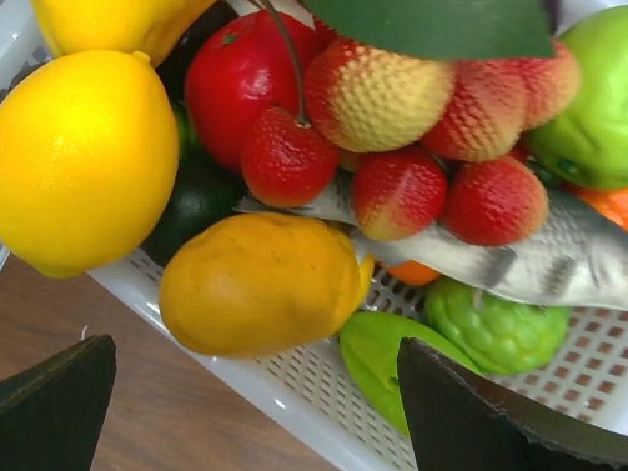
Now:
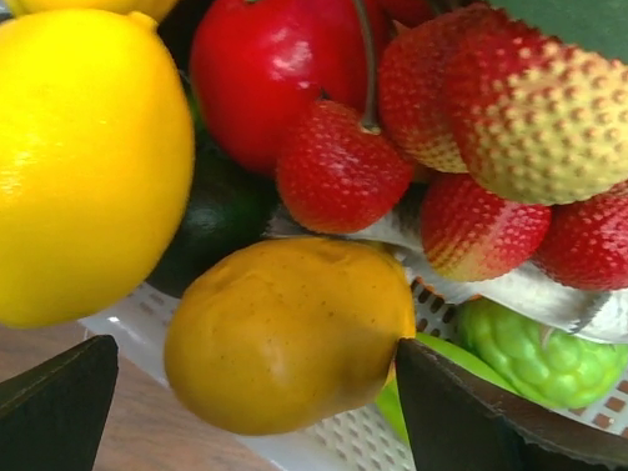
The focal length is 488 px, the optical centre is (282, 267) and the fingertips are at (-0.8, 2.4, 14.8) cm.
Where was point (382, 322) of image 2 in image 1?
[319, 268]
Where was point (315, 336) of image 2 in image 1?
[266, 275]
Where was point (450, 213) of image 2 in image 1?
[365, 184]
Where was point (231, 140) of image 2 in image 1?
[214, 146]
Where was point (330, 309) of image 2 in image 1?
[277, 256]
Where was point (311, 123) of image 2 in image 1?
[260, 121]
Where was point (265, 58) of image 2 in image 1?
[234, 82]
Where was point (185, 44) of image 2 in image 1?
[183, 79]
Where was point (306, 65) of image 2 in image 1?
[263, 86]
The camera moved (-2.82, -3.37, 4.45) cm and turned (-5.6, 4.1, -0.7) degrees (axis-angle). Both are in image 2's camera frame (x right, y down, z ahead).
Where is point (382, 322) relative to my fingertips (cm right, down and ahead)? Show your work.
In image 1: (319, 268)
Lens distortion: small
With the camera's turn undone = (319, 268) rotated by (5.6, -4.1, 0.7) degrees = (284, 220)
Parallax in y = 220 - 322 = -102 px
Pixels from centre = 220 - 267 = -47 px
Depth = (focal length * move down - pixels from centre * move ahead) / parallax = (488 * (-3.37) - (-47) * 4.45) / (-102) = (-1644.56 - (-209.15)) / (-102) = -1435.41 / (-102) = 14.1 cm
Right of the camera = (x - centre x) * depth / focal length = (382 - 282) * 14.1 / 488 = 2.9 cm
Down from the camera = (y - centre y) * depth / focal length = (322 - 267) * 14.1 / 488 = 1.6 cm
From the fingertips = (right, down, depth) - fingertips = (2.9, 1.6, 14.1) - (-0.8, 2.4, 14.8) = (3.7, -0.8, -0.7) cm
Between the fingers? maybe
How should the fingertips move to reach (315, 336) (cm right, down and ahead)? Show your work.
In image 1: (266, 275)
Lens distortion: small
With the camera's turn undone = (266, 275) rotated by (5.6, -4.1, 0.7) degrees = (231, 227)
Parallax in y = 227 - 336 = -109 px
Pixels from centre = 227 - 267 = -40 px
Depth = (focal length * move down - pixels from centre * move ahead) / parallax = (488 * (-3.37) - (-40) * 4.45) / (-109) = (-1644.56 - (-178)) / (-109) = -1466.56 / (-109) = 13.5 cm
Right of the camera = (x - centre x) * depth / focal length = (315 - 282) * 13.5 / 488 = 0.9 cm
Down from the camera = (y - centre y) * depth / focal length = (336 - 267) * 13.5 / 488 = 1.9 cm
From the fingertips = (right, down, depth) - fingertips = (0.9, 1.9, 13.5) - (-0.8, 2.4, 14.8) = (1.7, -0.5, -1.3) cm
Between the fingers? maybe
